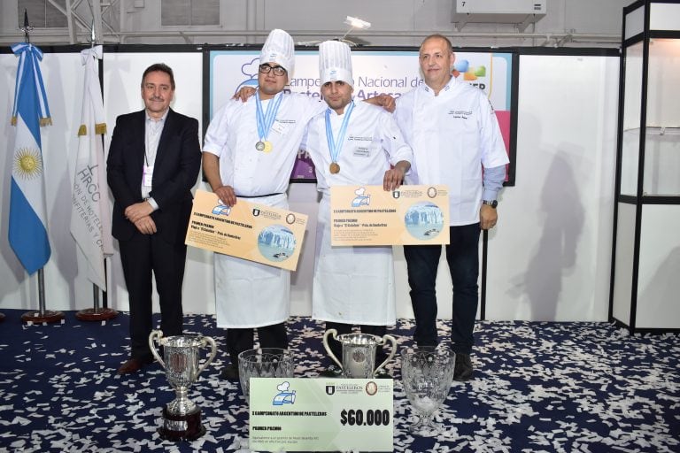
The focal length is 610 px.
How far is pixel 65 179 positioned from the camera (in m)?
4.23

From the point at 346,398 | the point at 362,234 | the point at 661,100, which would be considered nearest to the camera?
the point at 346,398

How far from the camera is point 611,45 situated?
8.31 metres

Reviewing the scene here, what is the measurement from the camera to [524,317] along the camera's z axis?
4.21 meters

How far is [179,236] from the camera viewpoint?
3.00 m

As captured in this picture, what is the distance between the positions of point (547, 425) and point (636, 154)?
224 centimetres

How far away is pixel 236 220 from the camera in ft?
8.68

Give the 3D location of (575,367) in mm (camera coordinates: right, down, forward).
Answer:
(1215, 730, 3146)

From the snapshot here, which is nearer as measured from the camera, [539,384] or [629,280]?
[539,384]

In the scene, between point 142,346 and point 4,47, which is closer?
point 142,346

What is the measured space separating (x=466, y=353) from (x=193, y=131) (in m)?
1.73

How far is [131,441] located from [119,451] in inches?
3.6

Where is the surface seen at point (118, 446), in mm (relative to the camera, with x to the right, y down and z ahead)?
(-780, 774, 2143)

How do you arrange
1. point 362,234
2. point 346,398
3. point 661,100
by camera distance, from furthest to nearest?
1. point 661,100
2. point 362,234
3. point 346,398

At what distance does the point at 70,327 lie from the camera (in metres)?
3.86

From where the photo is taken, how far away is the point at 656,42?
3.80 metres

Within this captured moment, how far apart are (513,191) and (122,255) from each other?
2.55 metres

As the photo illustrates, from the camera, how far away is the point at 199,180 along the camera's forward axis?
414cm

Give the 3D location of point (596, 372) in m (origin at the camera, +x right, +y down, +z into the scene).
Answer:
(1.29, 0.74, 3.06)

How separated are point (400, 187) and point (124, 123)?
4.69 ft

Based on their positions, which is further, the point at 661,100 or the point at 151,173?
the point at 661,100

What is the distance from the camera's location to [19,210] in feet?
12.8

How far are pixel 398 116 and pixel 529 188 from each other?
5.19 feet
